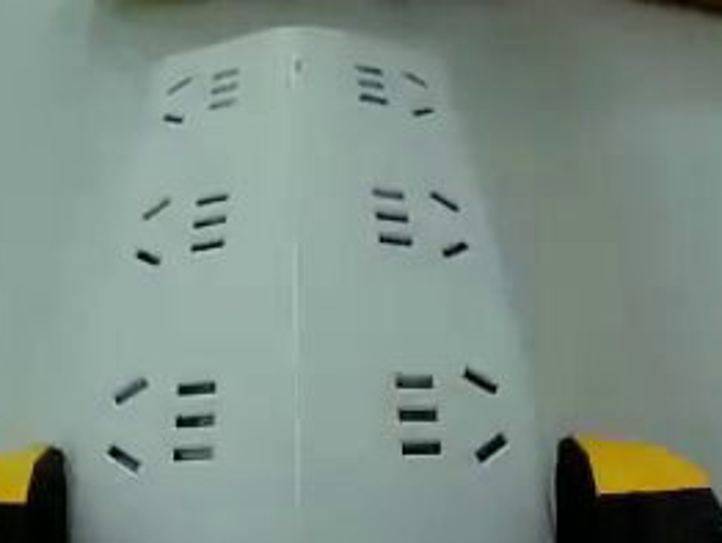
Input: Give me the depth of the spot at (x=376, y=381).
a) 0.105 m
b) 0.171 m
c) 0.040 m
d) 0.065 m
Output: a)
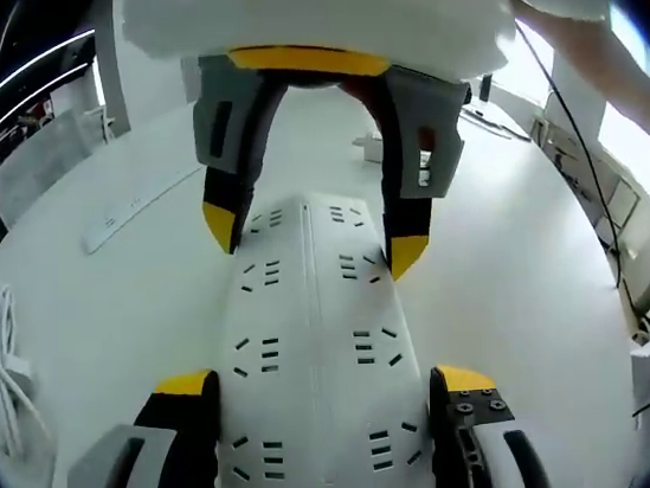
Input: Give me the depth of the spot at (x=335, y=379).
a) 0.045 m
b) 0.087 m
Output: b)
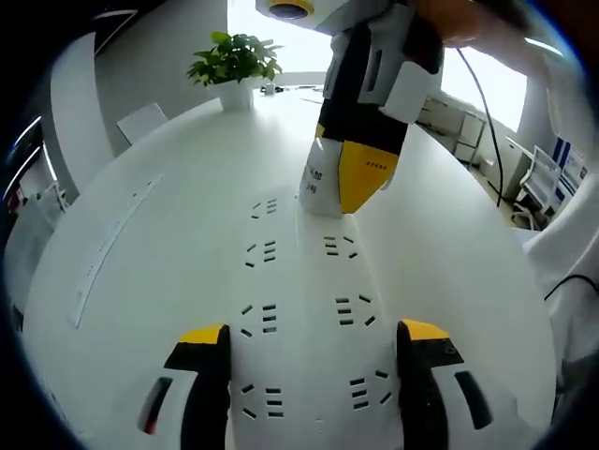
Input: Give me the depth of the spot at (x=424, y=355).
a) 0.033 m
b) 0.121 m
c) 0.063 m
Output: c)
